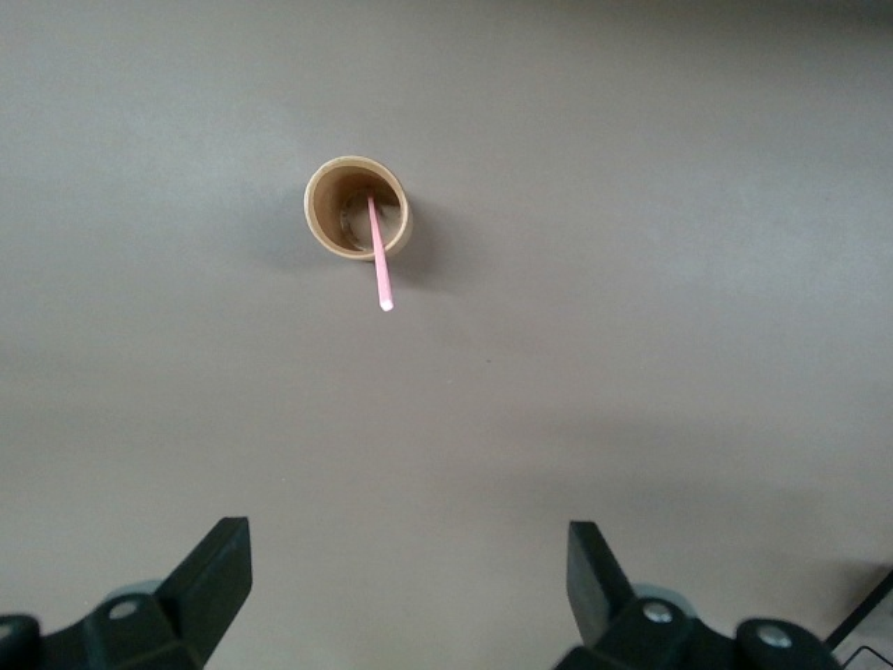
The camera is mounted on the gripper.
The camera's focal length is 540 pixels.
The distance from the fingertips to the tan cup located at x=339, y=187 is 38.0 cm.
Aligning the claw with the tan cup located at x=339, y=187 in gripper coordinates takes 8.4 cm to the left and 15.5 cm up.
